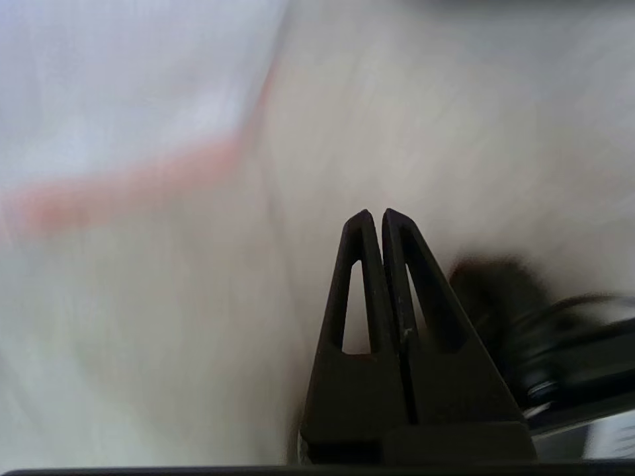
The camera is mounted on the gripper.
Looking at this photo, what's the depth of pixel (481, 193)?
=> It's about 44.7 centimetres away.
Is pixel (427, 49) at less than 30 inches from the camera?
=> Yep
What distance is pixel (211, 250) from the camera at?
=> 42.9 centimetres or so.
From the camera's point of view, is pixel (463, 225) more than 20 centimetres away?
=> Yep
